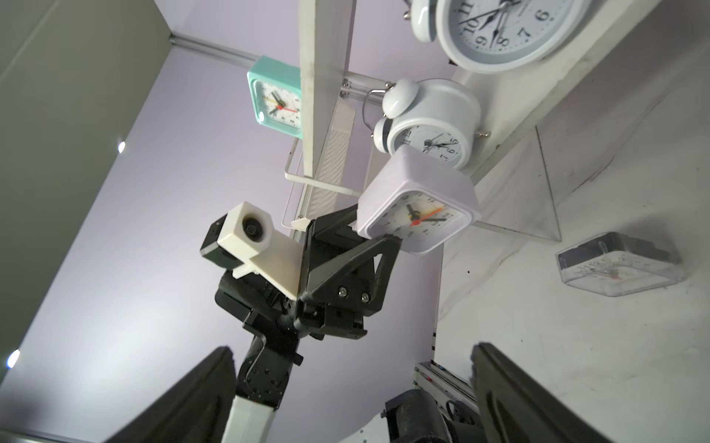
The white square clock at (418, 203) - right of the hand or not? Yes
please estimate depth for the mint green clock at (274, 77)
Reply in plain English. It's about 9.2 inches away.
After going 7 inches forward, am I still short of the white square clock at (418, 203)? No
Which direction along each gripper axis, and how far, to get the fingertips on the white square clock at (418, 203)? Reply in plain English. You'd move 1.6 inches to the right, 1.0 inches up and 3.1 inches forward.
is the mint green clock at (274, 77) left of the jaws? Yes
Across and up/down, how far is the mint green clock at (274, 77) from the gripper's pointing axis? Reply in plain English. Aligning the claw with the mint green clock at (274, 77) in the gripper's frame takes 2.9 inches to the left and 3.6 inches up.
